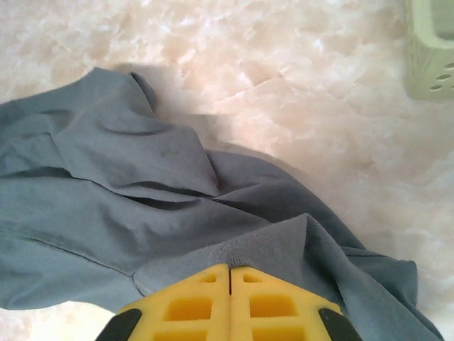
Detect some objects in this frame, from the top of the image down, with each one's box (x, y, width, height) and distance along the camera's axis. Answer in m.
1. light green plastic basket: [405, 0, 49, 99]; 0.181 m
2. gray cloth garment: [0, 69, 443, 272]; 0.271 m

